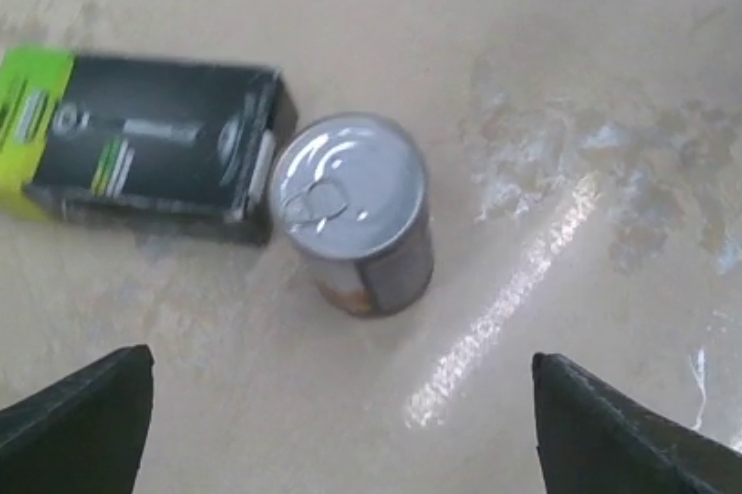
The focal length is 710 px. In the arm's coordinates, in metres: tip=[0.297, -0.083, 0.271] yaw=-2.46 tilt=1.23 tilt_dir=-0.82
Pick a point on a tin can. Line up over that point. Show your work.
Tin can: pixel (350, 181)
Going straight down, the gripper lands at: (438, 474)
Gap right in the picture ≈ -0.028 m
Gap up in the picture ≈ 0.123 m
Picture right, in the arm's axes = (cos(yaw), sin(yaw)) = (cos(-2.46), sin(-2.46)) = (-0.777, -0.630)
Picture up, in the arm's axes = (-sin(yaw), cos(yaw)) = (0.630, -0.777)
Move = gap right × picture right + gap up × picture up = -0.028 × (-0.777, -0.630) + 0.123 × (0.630, -0.777) = (0.099, -0.078) m
New position = tip + move = (0.297, -0.083) + (0.099, -0.078) = (0.396, -0.161) m
Length of the move = √(0.099² + (-0.078)²) = 0.126 m
Lined up before moving (within 0.02 m)? 0.126 ≥ 0.02, so no
